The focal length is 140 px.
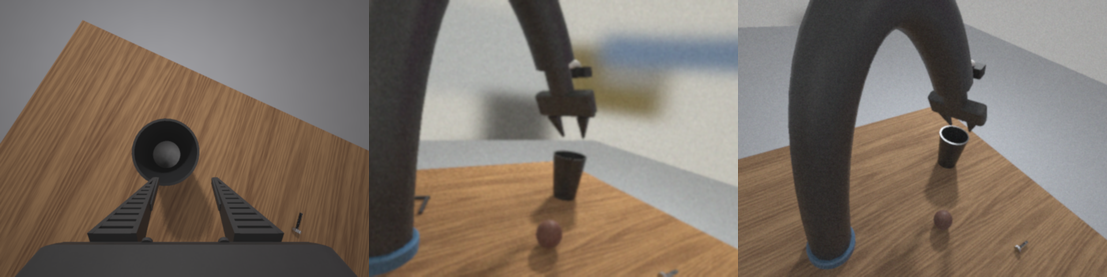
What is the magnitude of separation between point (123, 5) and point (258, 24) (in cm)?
130.7

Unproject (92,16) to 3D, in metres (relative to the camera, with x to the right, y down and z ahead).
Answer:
(-0.800, -1.056, 1.258)

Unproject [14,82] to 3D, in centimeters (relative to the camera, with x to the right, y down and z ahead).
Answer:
(-130.1, -42.9, 110.4)

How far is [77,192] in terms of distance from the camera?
25.0cm

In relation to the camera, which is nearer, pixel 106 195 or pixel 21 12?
pixel 106 195

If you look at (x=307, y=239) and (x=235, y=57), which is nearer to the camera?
(x=307, y=239)

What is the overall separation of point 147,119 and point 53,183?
0.635 feet

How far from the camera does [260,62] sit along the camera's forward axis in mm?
1393

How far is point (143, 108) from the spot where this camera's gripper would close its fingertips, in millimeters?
204

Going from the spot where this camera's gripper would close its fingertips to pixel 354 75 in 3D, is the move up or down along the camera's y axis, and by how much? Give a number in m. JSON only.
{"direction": "up", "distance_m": 0.694}

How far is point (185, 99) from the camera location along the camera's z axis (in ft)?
0.979

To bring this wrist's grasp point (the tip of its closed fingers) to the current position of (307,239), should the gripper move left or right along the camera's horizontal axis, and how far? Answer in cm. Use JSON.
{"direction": "right", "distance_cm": 24.2}

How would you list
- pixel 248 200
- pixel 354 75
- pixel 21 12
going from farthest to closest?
pixel 354 75
pixel 21 12
pixel 248 200

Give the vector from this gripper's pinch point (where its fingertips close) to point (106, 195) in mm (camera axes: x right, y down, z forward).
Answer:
(-138, 65, 131)

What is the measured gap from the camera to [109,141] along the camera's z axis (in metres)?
0.269

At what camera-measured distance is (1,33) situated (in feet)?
3.761

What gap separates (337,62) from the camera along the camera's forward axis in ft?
4.933

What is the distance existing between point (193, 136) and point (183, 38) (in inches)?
57.79

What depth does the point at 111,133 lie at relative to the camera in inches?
10.68

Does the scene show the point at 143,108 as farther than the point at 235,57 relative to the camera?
No

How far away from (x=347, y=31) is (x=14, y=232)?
109.83 inches

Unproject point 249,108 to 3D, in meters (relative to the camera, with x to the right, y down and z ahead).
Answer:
(0.142, -0.066, 0.313)

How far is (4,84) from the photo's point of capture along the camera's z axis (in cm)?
109.3

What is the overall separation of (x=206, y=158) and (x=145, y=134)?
5.63 inches

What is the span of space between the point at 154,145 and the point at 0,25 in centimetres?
190.4

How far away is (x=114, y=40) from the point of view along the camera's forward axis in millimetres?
299

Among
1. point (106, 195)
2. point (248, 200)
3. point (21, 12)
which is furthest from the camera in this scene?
point (21, 12)
